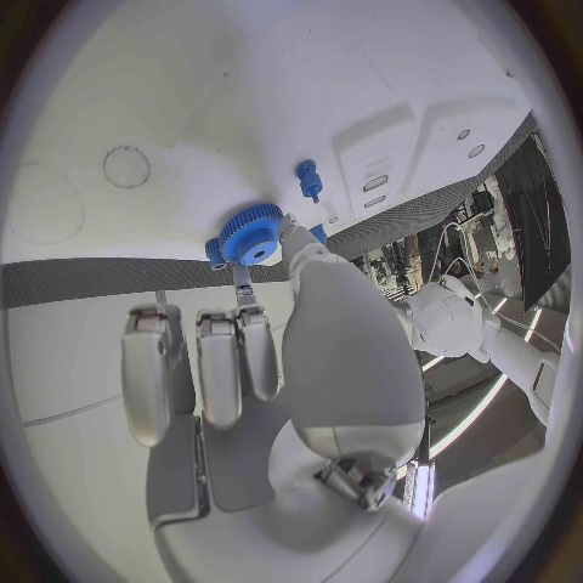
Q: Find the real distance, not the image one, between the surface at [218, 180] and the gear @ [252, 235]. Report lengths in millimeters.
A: 51 millimeters.
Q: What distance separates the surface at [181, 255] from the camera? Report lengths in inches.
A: 5.9 inches.
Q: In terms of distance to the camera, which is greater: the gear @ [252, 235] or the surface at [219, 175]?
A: The gear @ [252, 235].
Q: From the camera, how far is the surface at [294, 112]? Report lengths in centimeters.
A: 6.0 centimeters.
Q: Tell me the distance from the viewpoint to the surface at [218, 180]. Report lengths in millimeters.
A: 85 millimeters.
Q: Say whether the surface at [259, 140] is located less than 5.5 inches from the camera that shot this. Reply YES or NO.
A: YES.
